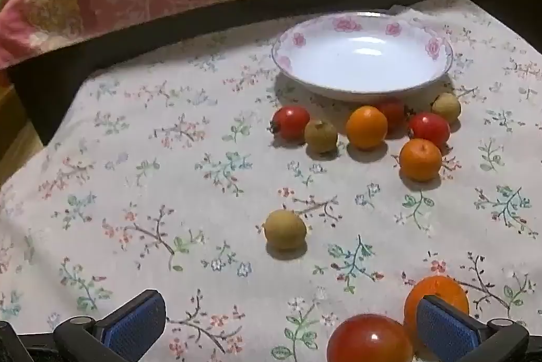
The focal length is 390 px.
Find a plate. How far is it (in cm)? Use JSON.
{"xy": [363, 55], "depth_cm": 39.5}
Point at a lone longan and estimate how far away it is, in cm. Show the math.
Position in the image: (285, 229)
Endpoints: (263, 229), (306, 229)
Span in the image = 306 − 263 = 43 px
Actual span ≈ 2.6 cm
Distance = focal length × actual span ÷ span in the image = 390 × 2.6 ÷ 43 = 23.6 cm
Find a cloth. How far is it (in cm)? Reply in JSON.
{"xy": [190, 178], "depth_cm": 29.7}
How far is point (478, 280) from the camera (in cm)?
21.8
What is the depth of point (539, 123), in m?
0.31
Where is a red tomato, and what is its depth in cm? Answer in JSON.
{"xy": [369, 353], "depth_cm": 16.4}
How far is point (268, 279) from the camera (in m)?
0.23
